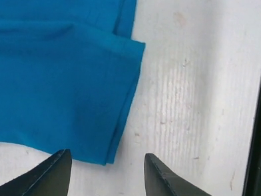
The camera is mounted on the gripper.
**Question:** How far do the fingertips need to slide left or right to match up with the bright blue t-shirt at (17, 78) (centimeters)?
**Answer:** Left: 6.7 cm

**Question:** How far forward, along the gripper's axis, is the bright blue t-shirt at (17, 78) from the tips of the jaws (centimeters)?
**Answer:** 6.6 cm

